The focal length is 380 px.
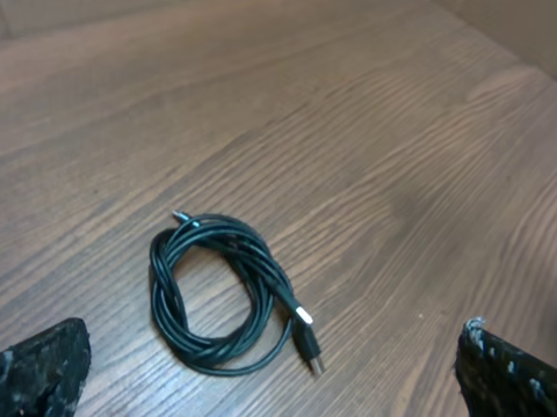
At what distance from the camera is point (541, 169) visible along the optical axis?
0.521 metres

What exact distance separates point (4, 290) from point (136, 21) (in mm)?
382

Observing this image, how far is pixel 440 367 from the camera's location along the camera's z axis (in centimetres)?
31.8

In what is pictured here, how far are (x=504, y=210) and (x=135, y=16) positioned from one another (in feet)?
1.757

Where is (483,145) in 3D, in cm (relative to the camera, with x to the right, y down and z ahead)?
(28.4, -8.8, 52.0)

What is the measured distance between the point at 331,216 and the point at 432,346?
15.0cm

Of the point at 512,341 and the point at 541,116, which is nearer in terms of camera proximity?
the point at 512,341

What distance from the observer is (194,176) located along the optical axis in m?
0.372

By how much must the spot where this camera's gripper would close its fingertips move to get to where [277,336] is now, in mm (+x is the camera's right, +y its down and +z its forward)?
(0, 69, 206)

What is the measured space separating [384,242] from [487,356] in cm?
30.5

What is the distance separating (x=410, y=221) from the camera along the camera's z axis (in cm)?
40.6

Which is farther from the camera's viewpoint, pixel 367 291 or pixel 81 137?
pixel 81 137

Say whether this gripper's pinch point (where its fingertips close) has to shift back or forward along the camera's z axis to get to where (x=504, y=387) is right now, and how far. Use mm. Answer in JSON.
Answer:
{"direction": "back", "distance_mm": 18}

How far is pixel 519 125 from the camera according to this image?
0.574 metres

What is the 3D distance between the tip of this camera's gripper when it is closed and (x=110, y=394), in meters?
0.212

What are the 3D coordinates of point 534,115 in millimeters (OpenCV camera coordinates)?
(414, -151, 604)

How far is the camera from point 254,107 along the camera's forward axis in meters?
0.453

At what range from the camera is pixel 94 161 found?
35.5 cm

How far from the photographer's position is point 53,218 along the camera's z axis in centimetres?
31.3

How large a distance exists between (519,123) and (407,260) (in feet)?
1.199

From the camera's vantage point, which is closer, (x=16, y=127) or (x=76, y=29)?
(x=16, y=127)

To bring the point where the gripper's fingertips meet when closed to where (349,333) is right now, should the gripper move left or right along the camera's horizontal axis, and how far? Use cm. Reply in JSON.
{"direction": "right", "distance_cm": 6.1}

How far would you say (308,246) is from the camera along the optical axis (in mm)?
357

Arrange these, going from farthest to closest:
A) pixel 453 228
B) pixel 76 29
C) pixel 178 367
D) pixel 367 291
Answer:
pixel 76 29
pixel 453 228
pixel 367 291
pixel 178 367

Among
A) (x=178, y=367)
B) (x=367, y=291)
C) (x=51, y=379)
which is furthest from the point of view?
(x=367, y=291)

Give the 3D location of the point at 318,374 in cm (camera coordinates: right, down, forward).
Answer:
(3.1, 12.9, 29.1)

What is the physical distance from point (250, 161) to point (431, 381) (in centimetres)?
26.5
